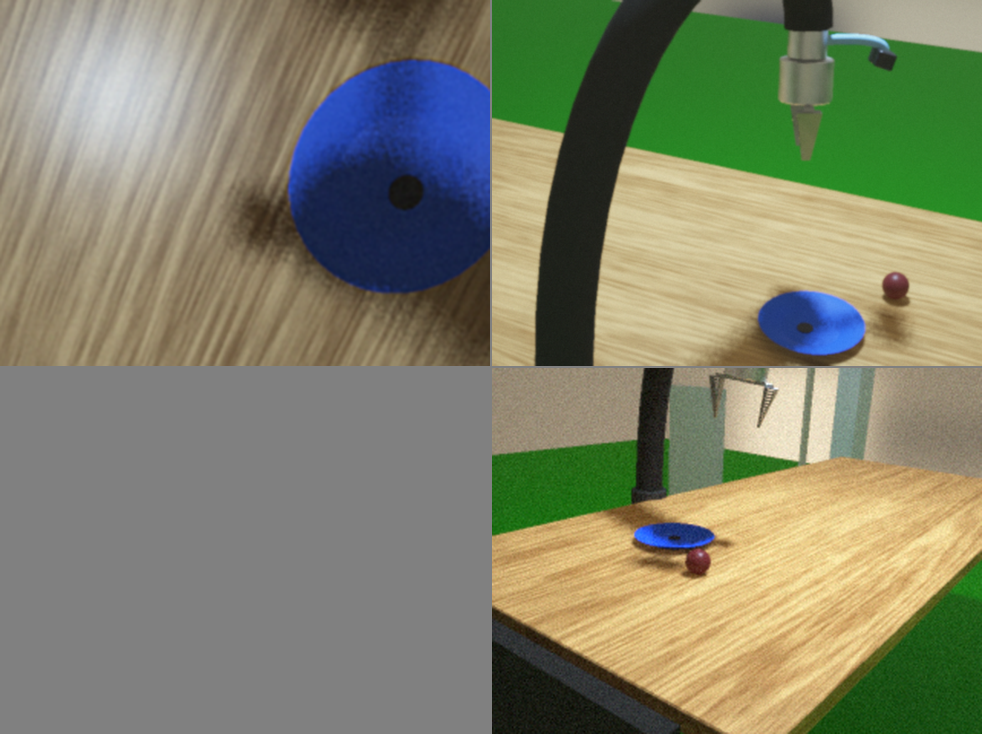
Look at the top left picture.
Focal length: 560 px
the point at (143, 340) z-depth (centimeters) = 38.9
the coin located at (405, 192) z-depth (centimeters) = 37.2
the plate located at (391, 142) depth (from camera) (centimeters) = 36.6
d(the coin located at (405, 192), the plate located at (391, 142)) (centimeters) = 3.5
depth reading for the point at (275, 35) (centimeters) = 35.2
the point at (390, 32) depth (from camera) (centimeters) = 35.6
